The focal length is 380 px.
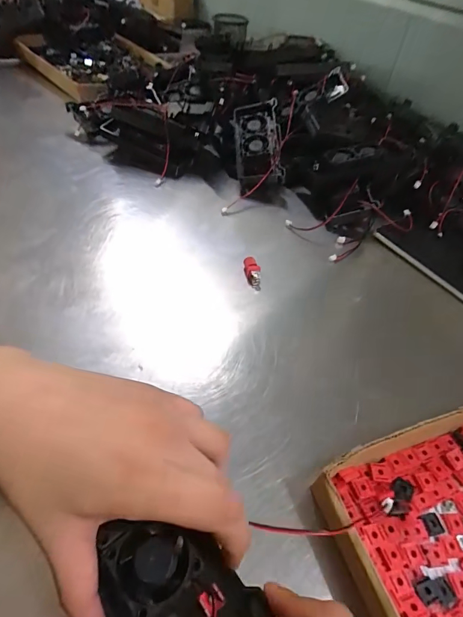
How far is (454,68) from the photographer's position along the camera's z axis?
0.729 meters

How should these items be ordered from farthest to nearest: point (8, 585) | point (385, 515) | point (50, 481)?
point (385, 515) > point (8, 585) > point (50, 481)

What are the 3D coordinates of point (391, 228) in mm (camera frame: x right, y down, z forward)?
(214, -107, 502)

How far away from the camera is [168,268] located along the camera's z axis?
57.6cm

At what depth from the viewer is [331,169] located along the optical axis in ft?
1.744

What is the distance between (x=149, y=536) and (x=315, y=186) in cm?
49.1

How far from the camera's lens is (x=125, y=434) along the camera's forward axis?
191mm

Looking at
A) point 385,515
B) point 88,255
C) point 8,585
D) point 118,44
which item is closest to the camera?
point 8,585

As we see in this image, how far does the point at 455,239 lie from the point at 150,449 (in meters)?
0.482

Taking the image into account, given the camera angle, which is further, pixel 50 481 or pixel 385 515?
pixel 385 515

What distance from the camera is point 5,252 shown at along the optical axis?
41.4cm

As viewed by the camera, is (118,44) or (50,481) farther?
(118,44)

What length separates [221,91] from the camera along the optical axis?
2.128 feet

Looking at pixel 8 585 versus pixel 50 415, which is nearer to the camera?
pixel 50 415

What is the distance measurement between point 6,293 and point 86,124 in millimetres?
362

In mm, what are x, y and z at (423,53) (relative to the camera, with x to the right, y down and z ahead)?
(350, -463, 683)

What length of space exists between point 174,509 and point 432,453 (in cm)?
21.4

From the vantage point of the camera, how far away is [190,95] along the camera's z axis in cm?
66.2

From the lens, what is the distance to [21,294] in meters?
0.366

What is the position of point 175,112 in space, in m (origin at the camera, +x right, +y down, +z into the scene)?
(-0.087, -0.303, 0.581)

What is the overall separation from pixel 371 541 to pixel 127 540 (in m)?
0.154

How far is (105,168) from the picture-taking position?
556mm

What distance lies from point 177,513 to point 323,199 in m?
0.497
